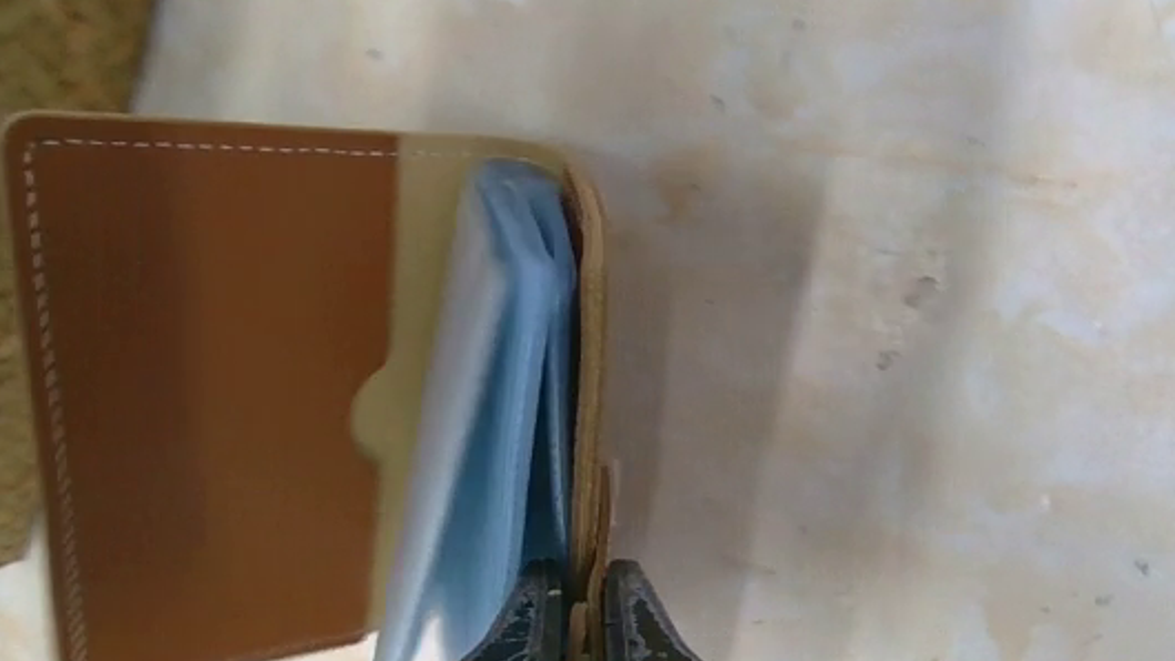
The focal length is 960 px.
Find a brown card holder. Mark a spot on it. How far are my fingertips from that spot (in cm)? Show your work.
Where the fingertips would meet: pixel (591, 580), depth ≈ 14.9 cm
Brown card holder: pixel (227, 247), depth ≈ 14.6 cm
Forward = object depth − fingertip depth = 14.6 − 14.9 = -0.3 cm
Right of the fingertips ≈ -5.5 cm
Down from the fingertips ≈ -5.1 cm
Distance = √(forward² + right² + down²) = √((-0.3)² + (-5.5)² + (-5.1)²) = 7.5 cm
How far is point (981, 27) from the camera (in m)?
0.153
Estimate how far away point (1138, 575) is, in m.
0.160
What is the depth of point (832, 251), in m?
0.171
